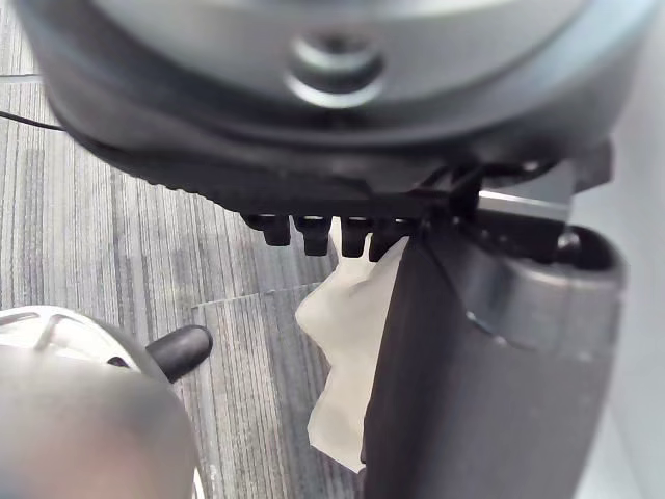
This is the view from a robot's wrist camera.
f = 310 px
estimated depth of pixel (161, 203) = 56.8 centimetres
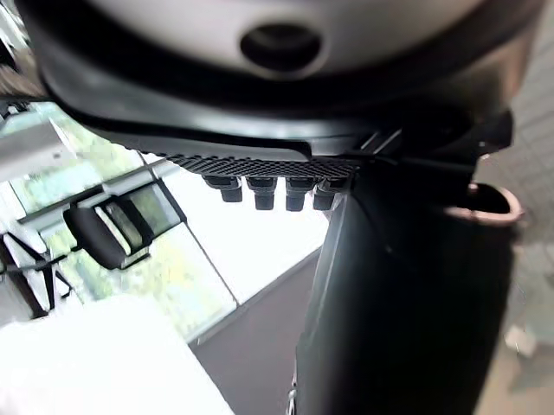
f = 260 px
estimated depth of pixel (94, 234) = 155.5 centimetres
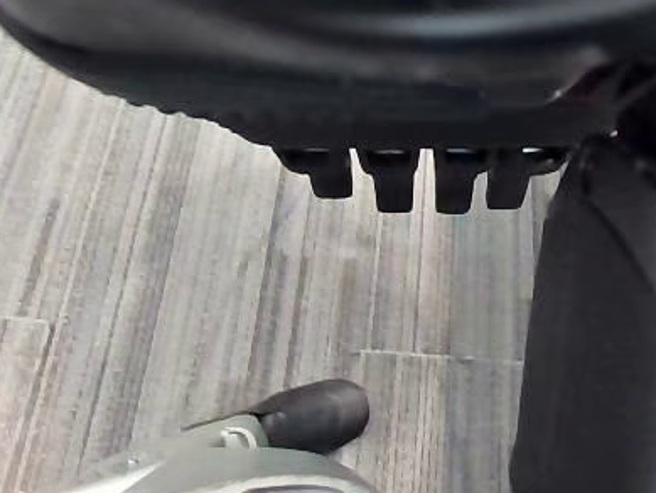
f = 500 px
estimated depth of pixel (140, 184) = 63.6 centimetres
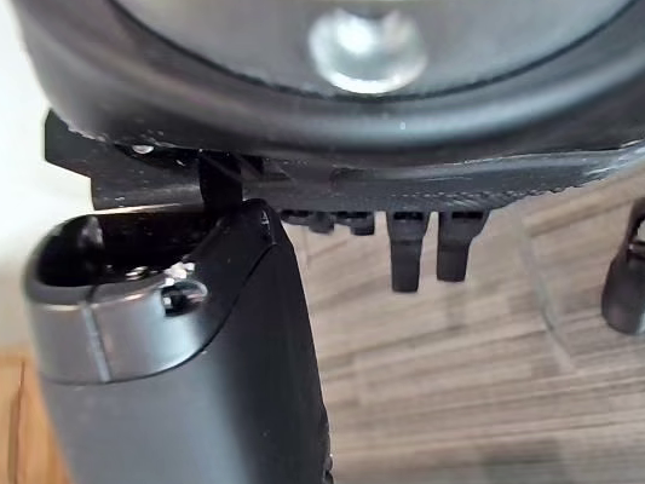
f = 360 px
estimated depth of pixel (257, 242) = 6.3 centimetres
